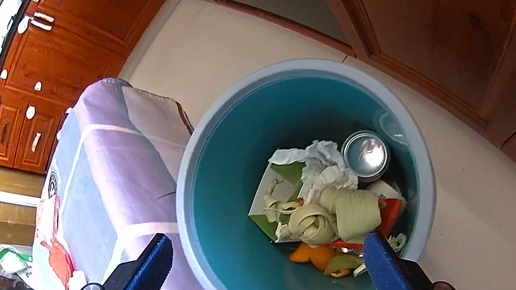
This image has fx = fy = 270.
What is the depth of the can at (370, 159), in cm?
29.1
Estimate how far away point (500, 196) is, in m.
0.407
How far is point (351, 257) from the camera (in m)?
0.277
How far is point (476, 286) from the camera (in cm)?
40.3
